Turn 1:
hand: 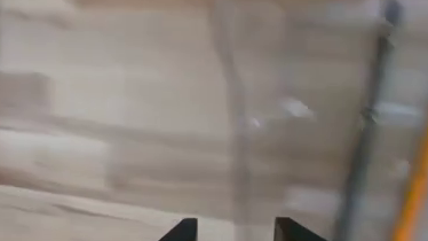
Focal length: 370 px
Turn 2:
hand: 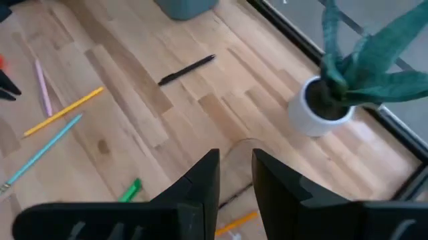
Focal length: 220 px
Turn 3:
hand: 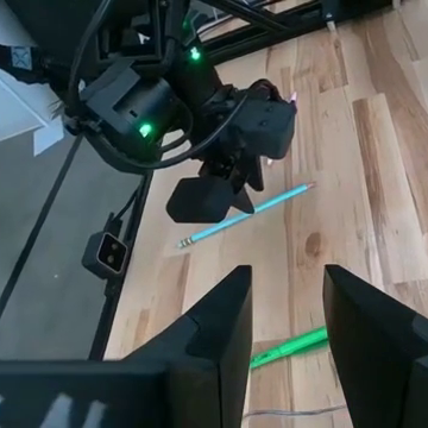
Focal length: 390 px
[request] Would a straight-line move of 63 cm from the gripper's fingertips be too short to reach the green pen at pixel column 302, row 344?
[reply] No.
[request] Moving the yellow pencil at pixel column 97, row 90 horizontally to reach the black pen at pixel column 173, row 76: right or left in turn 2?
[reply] Right.
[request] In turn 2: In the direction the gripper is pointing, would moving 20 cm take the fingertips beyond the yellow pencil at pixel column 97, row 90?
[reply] No.
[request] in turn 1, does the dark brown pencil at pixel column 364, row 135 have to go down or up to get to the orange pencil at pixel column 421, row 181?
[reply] Down.
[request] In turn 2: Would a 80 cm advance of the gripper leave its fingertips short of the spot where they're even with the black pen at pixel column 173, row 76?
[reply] No.
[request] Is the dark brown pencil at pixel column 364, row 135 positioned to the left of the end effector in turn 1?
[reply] No.
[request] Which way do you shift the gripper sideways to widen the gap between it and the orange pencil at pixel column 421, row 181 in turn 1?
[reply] Left.
